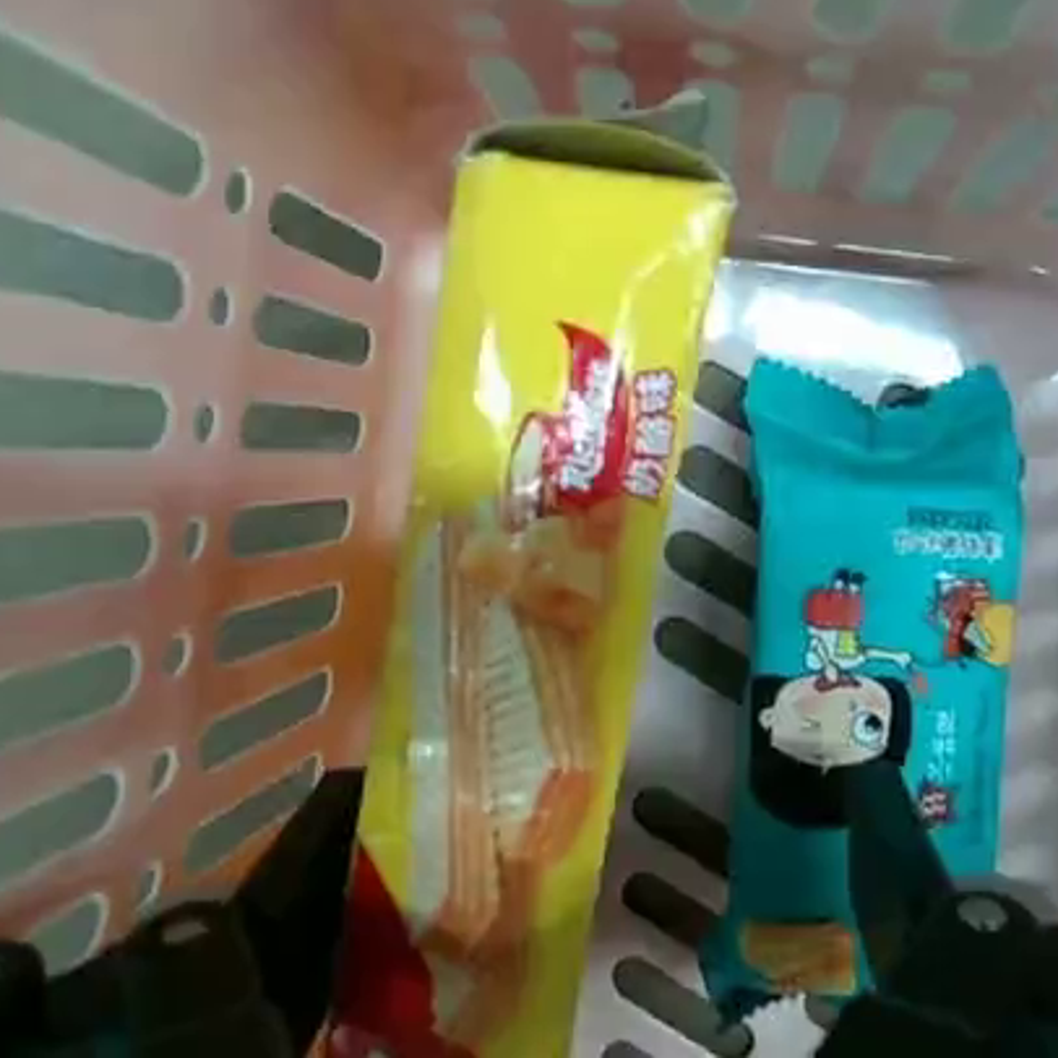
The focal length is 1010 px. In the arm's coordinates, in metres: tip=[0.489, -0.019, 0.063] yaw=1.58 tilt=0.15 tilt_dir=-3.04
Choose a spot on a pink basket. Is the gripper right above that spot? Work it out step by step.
Pink basket: at (74, 355)
Going straight down, the gripper lands at: (621, 790)
Error right in the picture ≈ -0.058 m
Error up in the picture ≈ 0.063 m
Picture right, in the arm's axes = (cos(yaw), sin(yaw)) = (cos(1.58), sin(1.58)) = (-0.009, 1.000)
Picture up, in the arm's axes = (-sin(yaw), cos(yaw)) = (-1.000, -0.009)
Move = error right * picture right + error up * picture up = -0.058 * (-0.009, 1.000) + 0.063 * (-1.000, -0.009) = (-0.062, -0.059) m
Target = tip + move = (0.489, -0.019) + (-0.062, -0.059) = (0.427, -0.078) m
Distance to move = sqrt((-0.062)^2 + (-0.059)^2) = 0.086 m
Lined up (within 0.02 m)? 0.086 >= 0.02, so no
